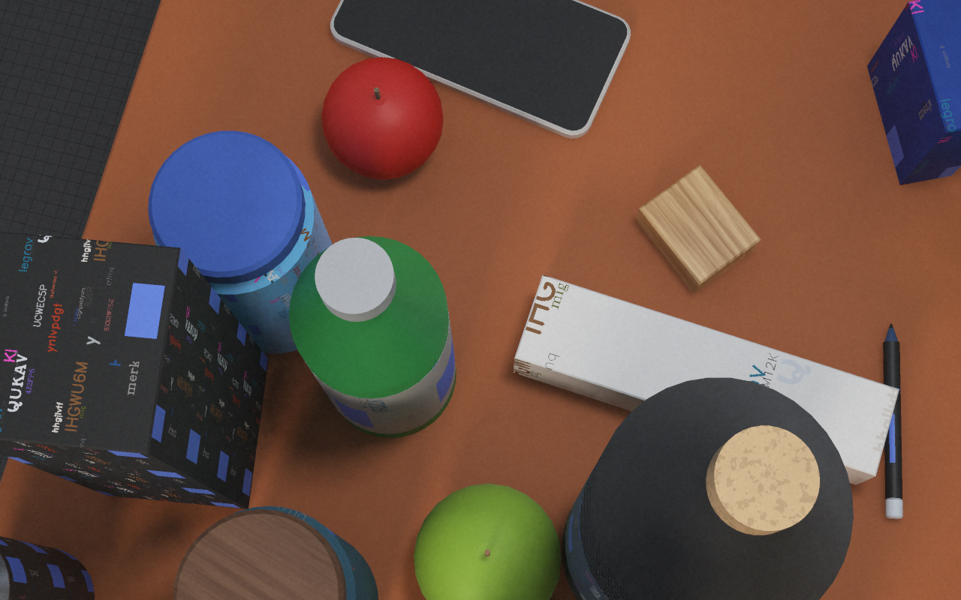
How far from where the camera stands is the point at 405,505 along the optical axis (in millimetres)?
706

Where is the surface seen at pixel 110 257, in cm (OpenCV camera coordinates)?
(-13.7, -1.6, 51.9)

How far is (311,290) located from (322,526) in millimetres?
99

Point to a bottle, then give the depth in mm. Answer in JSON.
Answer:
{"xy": [376, 334], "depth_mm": 555}

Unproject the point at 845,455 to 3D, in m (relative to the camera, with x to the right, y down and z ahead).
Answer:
(0.175, 0.075, 0.670)

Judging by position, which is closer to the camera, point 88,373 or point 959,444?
point 88,373

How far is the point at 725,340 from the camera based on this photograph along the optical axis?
0.684 m

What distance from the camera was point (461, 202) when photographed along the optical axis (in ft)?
2.441

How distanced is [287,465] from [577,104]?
244 millimetres

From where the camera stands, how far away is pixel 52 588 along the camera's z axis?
0.626 metres

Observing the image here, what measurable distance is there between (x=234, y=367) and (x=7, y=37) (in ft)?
3.385

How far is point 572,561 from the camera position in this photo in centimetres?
62.0

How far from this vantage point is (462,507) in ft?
2.129

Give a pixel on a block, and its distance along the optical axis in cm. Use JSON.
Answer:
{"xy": [697, 229], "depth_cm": 71.6}

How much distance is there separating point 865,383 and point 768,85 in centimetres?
17.9

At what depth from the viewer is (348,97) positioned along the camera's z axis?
2.297 feet

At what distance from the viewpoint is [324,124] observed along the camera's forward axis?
0.713m

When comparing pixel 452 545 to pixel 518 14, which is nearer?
pixel 452 545
